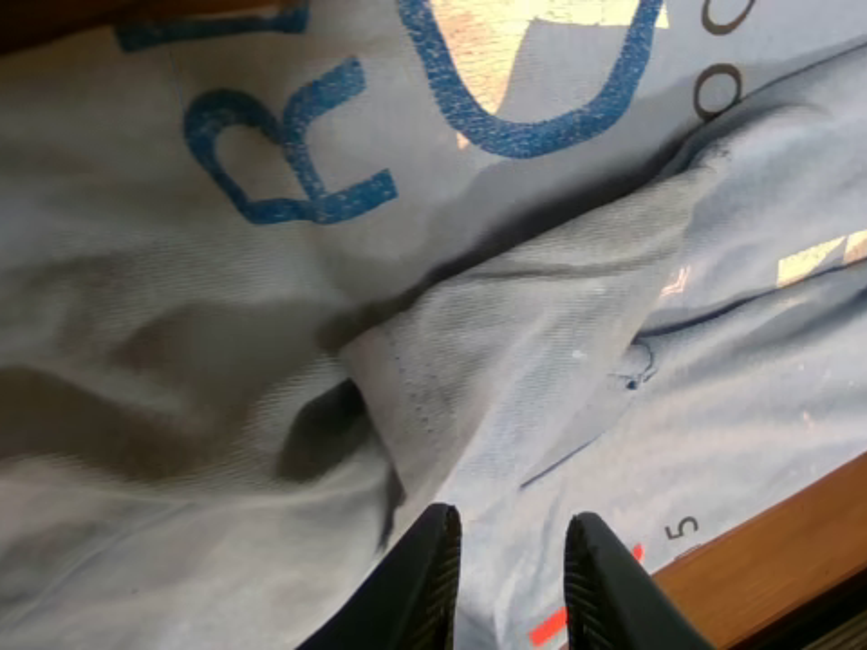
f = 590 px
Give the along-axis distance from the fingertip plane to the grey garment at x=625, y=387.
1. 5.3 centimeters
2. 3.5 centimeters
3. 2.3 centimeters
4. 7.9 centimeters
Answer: 4
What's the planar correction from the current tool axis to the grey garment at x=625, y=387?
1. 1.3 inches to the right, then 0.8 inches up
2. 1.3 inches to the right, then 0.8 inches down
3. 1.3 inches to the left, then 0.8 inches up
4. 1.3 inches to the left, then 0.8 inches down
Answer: 2
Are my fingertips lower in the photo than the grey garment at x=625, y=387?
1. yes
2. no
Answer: 1
